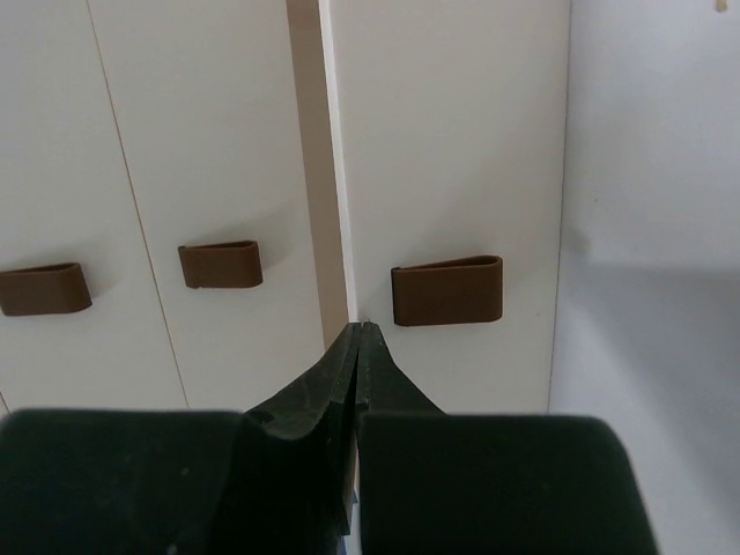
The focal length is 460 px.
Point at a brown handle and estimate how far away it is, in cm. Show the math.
Location: (446, 289)
Edges: (391, 294), (502, 288)
Apparent size = sqrt((502 - 391)^2 + (294 - 288)^2) = 111 px
Physical size: about 3.8 cm
Depth = focal length * physical size / apparent size = 460 * 3.8 / 111 = 15.7 cm
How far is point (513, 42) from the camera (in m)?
0.139
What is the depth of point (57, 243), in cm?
22.2
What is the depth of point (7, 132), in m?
0.206
